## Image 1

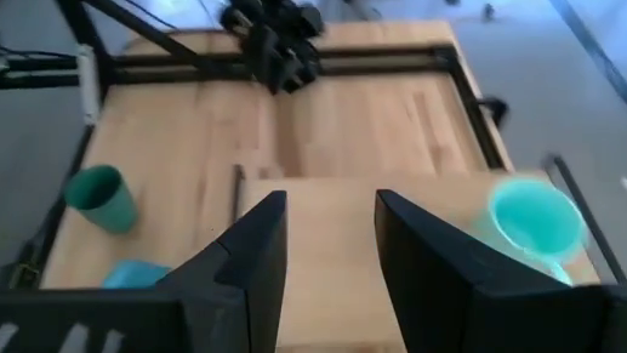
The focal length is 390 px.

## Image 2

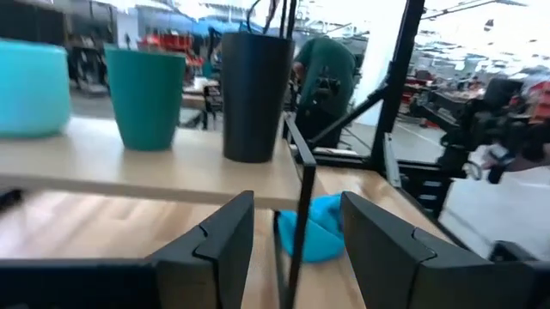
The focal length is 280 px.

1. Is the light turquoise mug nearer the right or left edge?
left
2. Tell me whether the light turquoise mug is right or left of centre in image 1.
right
